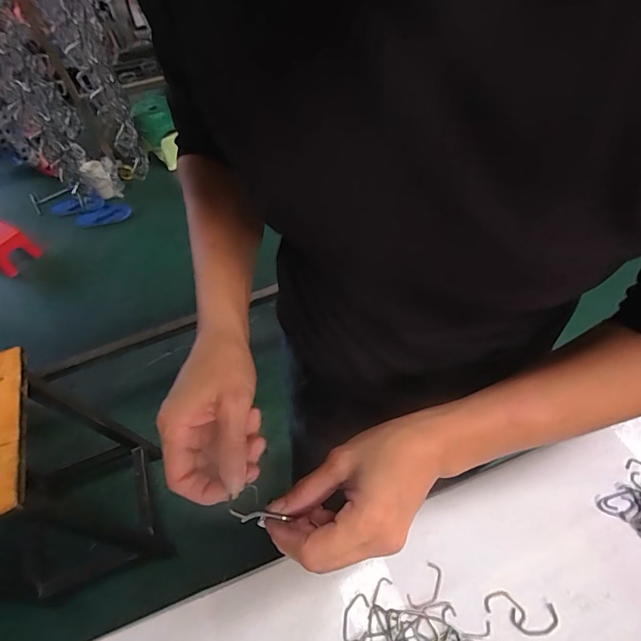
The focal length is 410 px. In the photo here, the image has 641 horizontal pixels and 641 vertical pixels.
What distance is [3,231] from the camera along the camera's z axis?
1759mm

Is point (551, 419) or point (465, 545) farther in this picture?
point (465, 545)

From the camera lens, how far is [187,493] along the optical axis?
0.26m

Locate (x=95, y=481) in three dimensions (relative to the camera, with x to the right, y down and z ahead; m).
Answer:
(-0.640, 0.457, 1.159)

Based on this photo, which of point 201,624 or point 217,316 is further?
point 201,624

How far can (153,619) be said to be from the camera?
0.35 metres

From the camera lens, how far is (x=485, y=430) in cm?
26.6

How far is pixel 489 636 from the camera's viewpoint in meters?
0.33

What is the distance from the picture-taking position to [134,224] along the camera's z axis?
1928mm

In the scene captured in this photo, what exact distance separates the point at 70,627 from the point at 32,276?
1.32 m

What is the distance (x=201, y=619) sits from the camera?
1.157ft

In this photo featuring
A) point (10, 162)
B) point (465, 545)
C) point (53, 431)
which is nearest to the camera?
point (465, 545)

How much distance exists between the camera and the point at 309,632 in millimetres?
345

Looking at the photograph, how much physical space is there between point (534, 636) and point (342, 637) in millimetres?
155

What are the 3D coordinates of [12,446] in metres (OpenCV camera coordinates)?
(-0.485, 0.198, 0.641)

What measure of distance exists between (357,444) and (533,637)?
239mm

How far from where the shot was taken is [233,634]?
346mm

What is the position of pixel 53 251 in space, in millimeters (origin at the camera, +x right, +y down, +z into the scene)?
(-1186, -304, 1809)

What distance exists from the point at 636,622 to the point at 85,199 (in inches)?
89.57

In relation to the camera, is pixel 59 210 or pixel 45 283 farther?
pixel 59 210

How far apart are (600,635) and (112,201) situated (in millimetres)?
2191

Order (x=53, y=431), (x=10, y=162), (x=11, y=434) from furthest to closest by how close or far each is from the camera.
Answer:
(x=10, y=162), (x=53, y=431), (x=11, y=434)

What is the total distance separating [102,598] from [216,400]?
1.04 metres
